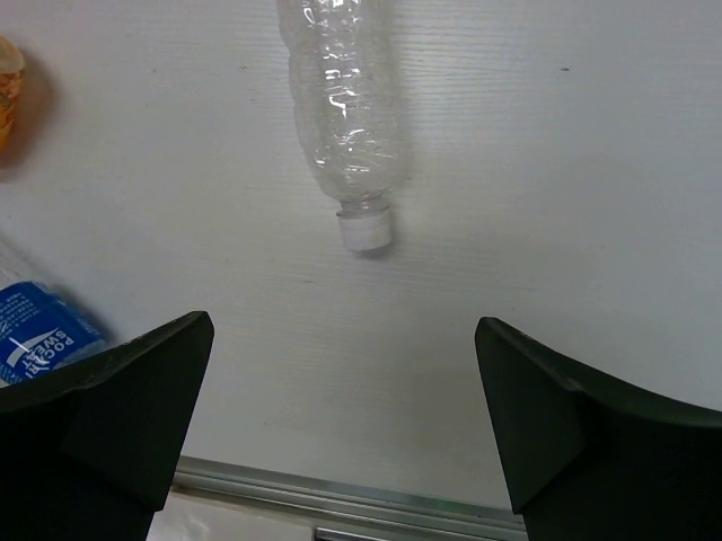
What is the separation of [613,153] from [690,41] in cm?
6.9

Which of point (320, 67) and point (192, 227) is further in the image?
point (192, 227)

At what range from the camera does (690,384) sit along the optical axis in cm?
28.1

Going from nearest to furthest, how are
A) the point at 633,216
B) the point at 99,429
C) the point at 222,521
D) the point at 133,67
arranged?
the point at 99,429, the point at 633,216, the point at 133,67, the point at 222,521

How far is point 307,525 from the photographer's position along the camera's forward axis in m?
0.347

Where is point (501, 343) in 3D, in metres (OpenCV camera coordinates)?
(0.039, 0.018, 0.123)

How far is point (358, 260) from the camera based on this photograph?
0.305 meters

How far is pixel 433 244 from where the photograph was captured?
29.3 centimetres

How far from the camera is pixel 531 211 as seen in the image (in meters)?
0.278

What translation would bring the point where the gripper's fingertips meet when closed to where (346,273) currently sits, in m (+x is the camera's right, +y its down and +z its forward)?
(-0.004, -0.019, 0.159)

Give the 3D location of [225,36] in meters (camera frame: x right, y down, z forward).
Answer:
(-0.091, -0.161, 0.292)

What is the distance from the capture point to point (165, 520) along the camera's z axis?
14.55 inches

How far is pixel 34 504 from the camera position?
7.1cm

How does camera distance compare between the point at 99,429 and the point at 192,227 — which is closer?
the point at 99,429

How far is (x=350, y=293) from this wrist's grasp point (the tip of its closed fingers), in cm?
16.1

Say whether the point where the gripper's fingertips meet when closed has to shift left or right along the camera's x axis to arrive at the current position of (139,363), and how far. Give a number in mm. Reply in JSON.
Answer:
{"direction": "left", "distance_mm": 45}

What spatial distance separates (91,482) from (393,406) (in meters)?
0.255

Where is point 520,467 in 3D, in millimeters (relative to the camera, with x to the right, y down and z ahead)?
(39, 47, 108)

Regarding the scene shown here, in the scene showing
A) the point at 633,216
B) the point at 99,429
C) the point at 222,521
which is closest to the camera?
the point at 99,429

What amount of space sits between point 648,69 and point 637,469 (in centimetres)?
27.0

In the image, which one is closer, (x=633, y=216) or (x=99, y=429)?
(x=99, y=429)

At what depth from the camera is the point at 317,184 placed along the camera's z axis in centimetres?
30.0

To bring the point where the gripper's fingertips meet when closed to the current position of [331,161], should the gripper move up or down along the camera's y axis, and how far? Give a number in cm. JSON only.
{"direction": "up", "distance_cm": 9.3}

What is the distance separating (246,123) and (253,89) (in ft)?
0.074

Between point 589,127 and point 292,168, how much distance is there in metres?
0.188

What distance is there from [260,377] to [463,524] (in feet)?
0.630

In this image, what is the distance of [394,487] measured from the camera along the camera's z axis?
1.100ft
